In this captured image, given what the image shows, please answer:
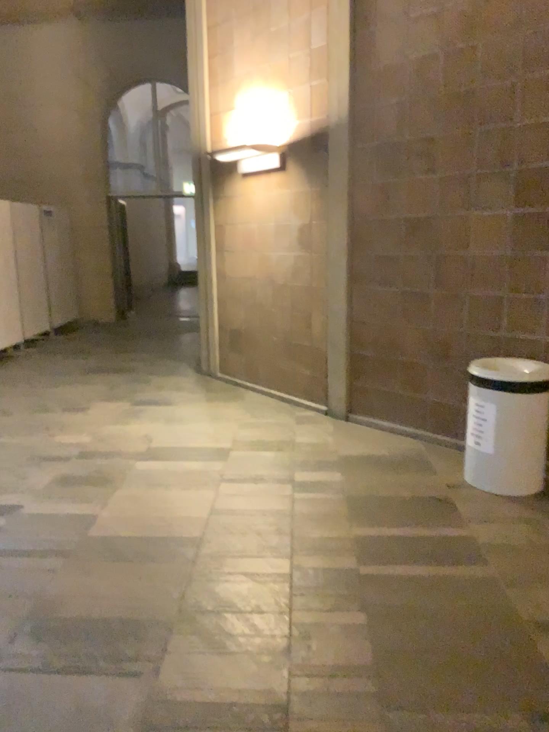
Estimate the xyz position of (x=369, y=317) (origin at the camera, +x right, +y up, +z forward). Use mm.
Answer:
(718, 305, 4605)

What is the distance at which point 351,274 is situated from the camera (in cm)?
465

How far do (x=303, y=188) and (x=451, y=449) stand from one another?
2.33m

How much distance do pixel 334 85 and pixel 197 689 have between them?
4025mm

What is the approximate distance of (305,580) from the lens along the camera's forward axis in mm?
2664

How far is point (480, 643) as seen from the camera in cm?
225

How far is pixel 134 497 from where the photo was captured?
138 inches

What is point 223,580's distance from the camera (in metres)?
2.67

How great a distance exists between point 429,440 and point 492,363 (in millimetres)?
951

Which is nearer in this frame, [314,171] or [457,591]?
[457,591]

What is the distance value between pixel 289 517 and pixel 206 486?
640 mm

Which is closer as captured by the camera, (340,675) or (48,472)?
(340,675)

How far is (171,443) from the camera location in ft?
14.4

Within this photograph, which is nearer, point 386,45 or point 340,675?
point 340,675

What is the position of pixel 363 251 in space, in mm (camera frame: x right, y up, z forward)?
(666, 788, 4543)

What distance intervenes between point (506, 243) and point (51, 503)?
310cm

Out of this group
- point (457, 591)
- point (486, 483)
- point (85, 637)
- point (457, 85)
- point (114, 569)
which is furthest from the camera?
point (457, 85)

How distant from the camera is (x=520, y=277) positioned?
3.74m

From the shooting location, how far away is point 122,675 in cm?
210

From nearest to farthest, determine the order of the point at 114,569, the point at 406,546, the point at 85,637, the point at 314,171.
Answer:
1. the point at 85,637
2. the point at 114,569
3. the point at 406,546
4. the point at 314,171

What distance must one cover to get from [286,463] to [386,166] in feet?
7.13

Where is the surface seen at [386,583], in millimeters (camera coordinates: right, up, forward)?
(485, -971, 2639)

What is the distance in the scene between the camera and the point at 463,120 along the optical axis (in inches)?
151
